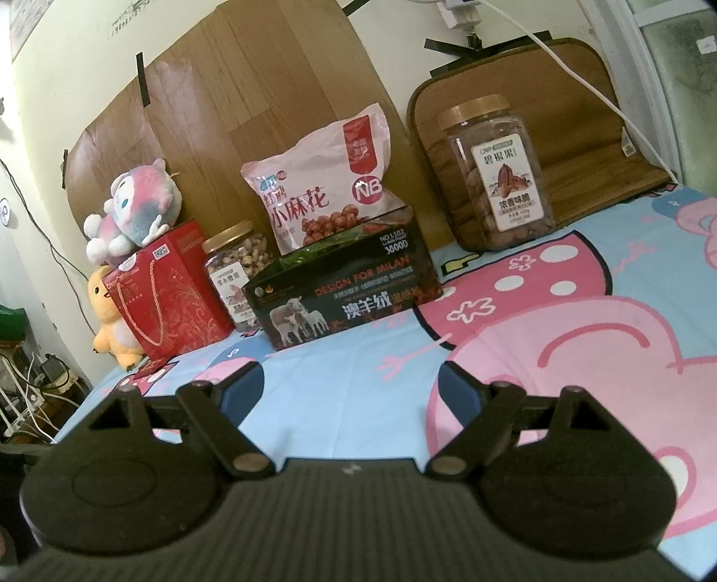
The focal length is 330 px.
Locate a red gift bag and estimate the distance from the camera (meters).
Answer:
[173, 292], 0.478 meters

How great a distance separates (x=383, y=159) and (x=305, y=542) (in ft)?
1.513

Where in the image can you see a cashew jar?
(238,273)

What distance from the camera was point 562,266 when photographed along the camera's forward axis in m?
0.257

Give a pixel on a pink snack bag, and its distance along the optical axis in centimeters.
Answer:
(326, 188), 44.5 centimeters

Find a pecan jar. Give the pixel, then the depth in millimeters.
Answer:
(497, 175), 314 millimeters

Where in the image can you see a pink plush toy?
[134, 210]

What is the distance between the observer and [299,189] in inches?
17.79

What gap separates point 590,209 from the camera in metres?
0.317

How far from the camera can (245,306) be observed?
475 mm

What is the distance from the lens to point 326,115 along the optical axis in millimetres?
465

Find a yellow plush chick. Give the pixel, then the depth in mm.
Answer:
(110, 318), 533 mm

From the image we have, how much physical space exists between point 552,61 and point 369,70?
29.3 centimetres

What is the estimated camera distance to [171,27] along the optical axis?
41.7cm

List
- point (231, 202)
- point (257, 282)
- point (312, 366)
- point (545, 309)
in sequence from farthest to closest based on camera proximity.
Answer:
point (231, 202) → point (257, 282) → point (312, 366) → point (545, 309)

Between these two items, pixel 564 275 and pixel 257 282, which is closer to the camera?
pixel 564 275

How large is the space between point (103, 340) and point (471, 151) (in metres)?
0.727

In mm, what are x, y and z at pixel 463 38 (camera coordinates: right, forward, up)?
(175, 380, 377)

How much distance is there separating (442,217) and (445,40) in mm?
287

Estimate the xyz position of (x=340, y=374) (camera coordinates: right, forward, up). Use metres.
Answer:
(-0.006, 0.273, -0.073)

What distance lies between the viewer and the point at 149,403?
75 millimetres

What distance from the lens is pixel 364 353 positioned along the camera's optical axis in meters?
0.288

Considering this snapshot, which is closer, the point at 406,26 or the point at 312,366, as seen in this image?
the point at 312,366
